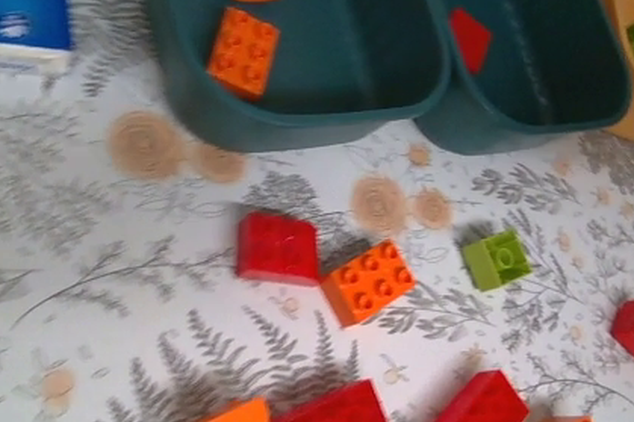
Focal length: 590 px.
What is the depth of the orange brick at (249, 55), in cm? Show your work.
True span ≈ 3.4 cm
Edges: (215, 46), (272, 62)
Apparent span = √((272 − 215)² + (62 − 46)²) = 59 px
Distance from the camera = focal length × true span / apparent span = 590 × 3.4 / 59 = 34.0 cm
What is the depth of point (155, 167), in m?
0.315
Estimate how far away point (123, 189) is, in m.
0.304
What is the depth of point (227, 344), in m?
0.304
